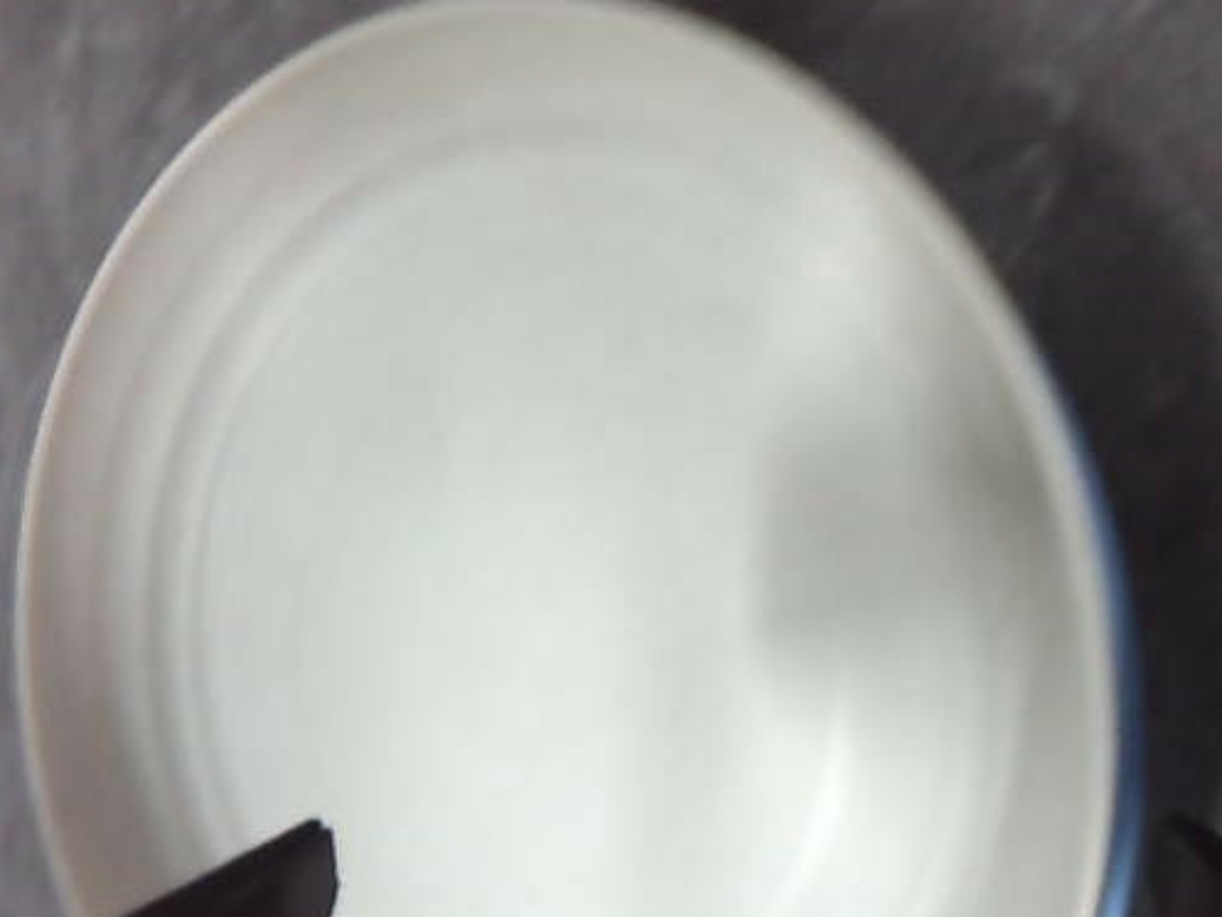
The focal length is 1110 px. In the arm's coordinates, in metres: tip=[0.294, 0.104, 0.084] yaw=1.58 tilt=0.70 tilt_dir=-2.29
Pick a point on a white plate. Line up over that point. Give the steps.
White plate: at (576, 591)
Where the gripper would land: (926, 807)
Gap right in the image ≈ -0.066 m
Gap up in the image ≈ 0.034 m
Image right, in the arm's axes = (cos(yaw), sin(yaw)) = (cos(1.58), sin(1.58)) = (-0.009, 1.000)
Image up, in the arm's axes = (-sin(yaw), cos(yaw)) = (-1.000, -0.009)
Move = gap right × image right + gap up × image up = -0.066 × (-0.009, 1.000) + 0.034 × (-1.000, -0.009) = (-0.033, -0.066) m
Target = tip + move = (0.294, 0.104) + (-0.033, -0.066) = (0.261, 0.038) m
Length of the move = √((-0.033)² + (-0.066)²) = 0.074 m
Lined up already (within 0.02 m)? 0.074 ≥ 0.02, so no
